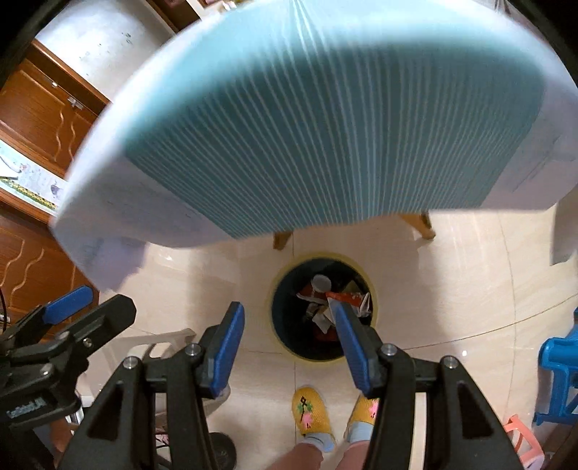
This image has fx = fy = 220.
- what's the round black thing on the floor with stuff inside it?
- a trash bin
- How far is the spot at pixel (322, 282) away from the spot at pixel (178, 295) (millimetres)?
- 687 mm
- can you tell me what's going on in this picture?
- a black gripper with blue-tipped fingers is pointed down at a tiled floor, with a striped cloth draped across the top and someone's feet in yellow footwear at the bottom.
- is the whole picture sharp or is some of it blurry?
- the floor area is fairly clear, but the cloth edges near the top are blurry.
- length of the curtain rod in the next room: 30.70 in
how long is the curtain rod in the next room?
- 30.70 in
